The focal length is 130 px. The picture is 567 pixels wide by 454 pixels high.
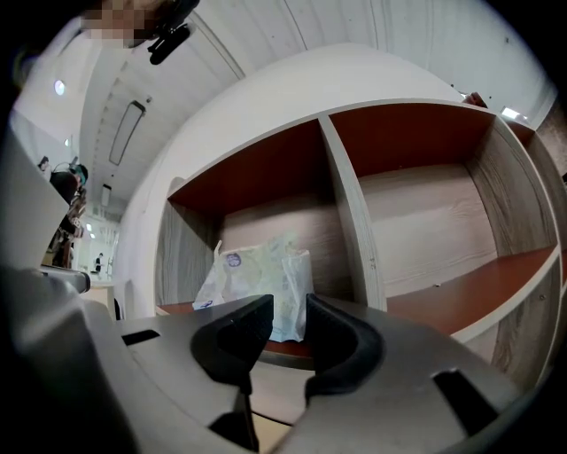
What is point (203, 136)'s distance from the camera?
61.9 cm

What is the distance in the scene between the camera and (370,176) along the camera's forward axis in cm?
20.7

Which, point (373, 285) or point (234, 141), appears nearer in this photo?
point (373, 285)

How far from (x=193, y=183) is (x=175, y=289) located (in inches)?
7.97

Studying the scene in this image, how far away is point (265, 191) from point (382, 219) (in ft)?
0.680

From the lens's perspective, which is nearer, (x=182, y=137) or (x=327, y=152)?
(x=327, y=152)

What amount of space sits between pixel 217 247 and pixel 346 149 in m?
0.315

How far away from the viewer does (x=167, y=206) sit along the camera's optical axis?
8.51 inches

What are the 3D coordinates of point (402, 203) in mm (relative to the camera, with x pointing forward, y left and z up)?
(177, -192, 44)

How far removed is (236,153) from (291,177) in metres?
0.093

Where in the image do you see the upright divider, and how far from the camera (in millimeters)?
(354, 208), 84 millimeters

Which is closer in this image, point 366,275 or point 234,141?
point 366,275

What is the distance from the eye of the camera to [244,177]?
0.655 ft

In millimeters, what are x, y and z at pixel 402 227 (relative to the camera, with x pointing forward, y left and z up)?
(170, -182, 4)

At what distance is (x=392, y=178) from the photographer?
19.0 cm

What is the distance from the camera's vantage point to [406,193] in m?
0.177

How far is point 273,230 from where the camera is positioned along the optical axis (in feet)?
0.840

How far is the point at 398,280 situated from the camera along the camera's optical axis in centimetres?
15.6
